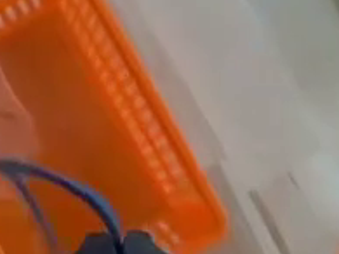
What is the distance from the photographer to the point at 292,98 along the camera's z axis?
31.3 centimetres

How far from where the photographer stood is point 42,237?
281mm

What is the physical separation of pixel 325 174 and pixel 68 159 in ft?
0.441

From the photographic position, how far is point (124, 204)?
289 millimetres

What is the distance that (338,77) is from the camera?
0.319 meters

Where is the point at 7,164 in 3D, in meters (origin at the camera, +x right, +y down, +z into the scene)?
(-0.083, 0.019, 0.281)

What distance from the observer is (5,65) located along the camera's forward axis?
0.936ft

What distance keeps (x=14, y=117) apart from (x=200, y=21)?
110 mm

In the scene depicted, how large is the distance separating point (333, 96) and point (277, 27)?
0.153 feet

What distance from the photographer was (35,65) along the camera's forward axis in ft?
0.944

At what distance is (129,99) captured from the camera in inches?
10.48

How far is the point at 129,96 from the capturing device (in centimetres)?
26.5

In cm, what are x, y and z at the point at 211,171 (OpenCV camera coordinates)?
(2.0, 2.3, 30.2)

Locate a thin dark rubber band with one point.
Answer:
[37, 192]
